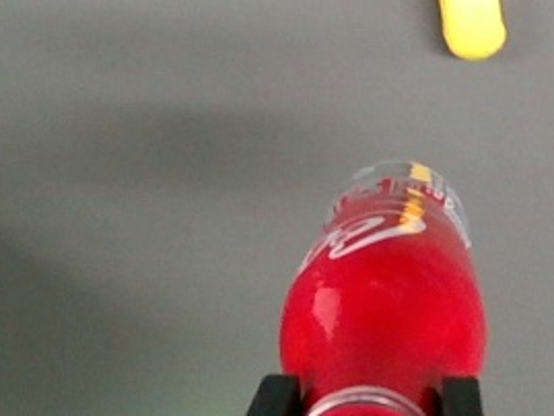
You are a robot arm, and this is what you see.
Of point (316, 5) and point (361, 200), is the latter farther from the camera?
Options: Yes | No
No
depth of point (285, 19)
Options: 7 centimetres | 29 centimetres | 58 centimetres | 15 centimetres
58 centimetres
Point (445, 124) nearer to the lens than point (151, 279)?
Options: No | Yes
Yes
